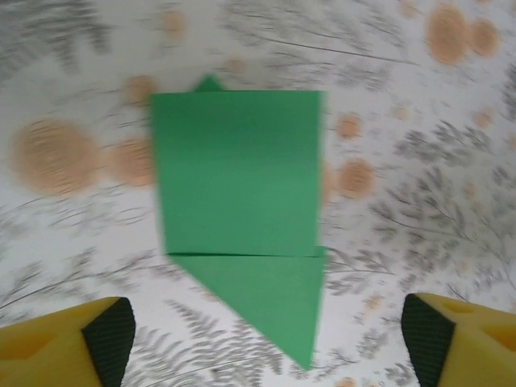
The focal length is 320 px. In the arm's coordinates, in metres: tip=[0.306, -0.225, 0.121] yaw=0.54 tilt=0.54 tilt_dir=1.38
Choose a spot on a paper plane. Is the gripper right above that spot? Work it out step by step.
Paper plane: pixel (243, 202)
Where the gripper would land: (201, 242)
Offset right in the image: about 0.023 m
Offset up in the image: about 0.023 m
Image right, in the arm's axes = (cos(yaw), sin(yaw)) = (cos(0.54), sin(0.54)) = (0.858, 0.514)
Image up, in the arm's axes = (-sin(yaw), cos(yaw)) = (-0.514, 0.858)
Move = offset right * image right + offset up * image up = 0.023 * (0.858, 0.514) + 0.023 * (-0.514, 0.858) = (0.008, 0.032) m
New position = tip + move = (0.306, -0.225) + (0.008, 0.032) = (0.314, -0.193) m
Length of the move = sqrt(0.008^2 + 0.032^2) = 0.033 m
Lined up (within 0.02 m)? 0.033 >= 0.02, so no
